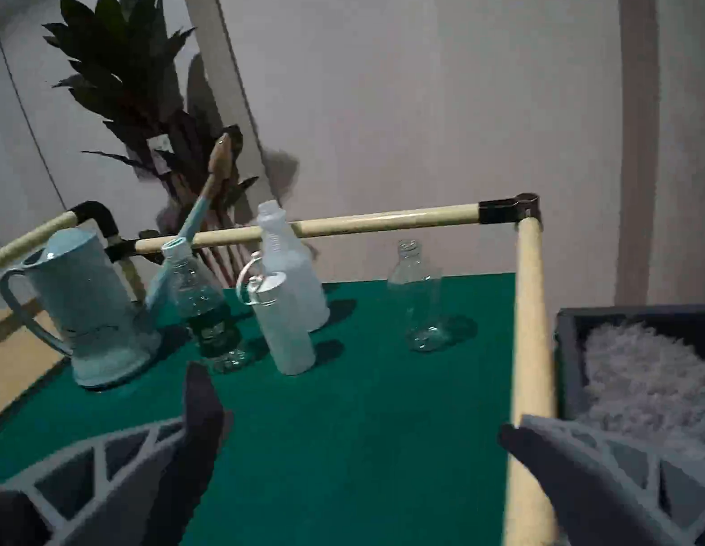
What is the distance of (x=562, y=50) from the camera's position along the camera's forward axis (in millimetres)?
1166

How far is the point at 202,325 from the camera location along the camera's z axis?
0.557m

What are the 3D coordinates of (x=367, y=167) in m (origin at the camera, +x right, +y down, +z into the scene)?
(0.057, -0.411, 1.705)

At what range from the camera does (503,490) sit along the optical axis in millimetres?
341

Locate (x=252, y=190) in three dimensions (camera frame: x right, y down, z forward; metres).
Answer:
(-0.403, -0.334, 1.764)

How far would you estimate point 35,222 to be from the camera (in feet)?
7.091

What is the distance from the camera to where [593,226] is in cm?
137.3

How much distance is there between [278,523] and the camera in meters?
0.366

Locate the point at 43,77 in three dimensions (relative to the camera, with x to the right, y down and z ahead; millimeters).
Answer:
(-1496, -950, 1950)

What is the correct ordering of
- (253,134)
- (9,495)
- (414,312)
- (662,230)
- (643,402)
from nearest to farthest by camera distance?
(9,495)
(643,402)
(414,312)
(662,230)
(253,134)

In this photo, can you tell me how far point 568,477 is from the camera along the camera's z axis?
0.081m

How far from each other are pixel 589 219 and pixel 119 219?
7.050ft

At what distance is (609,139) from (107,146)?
2091 mm

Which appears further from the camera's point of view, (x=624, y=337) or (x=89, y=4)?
(x=89, y=4)

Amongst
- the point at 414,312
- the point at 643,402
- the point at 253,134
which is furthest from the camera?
the point at 253,134

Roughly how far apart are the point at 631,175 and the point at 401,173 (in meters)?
0.822

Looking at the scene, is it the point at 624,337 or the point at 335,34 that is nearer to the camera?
the point at 624,337

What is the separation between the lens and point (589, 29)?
1.115 meters

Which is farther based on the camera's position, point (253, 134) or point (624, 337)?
point (253, 134)

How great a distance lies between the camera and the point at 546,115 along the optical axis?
126.3 centimetres

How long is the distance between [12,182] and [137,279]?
5.942ft

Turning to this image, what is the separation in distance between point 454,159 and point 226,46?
3.142 ft

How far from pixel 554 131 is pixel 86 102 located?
150.3 centimetres
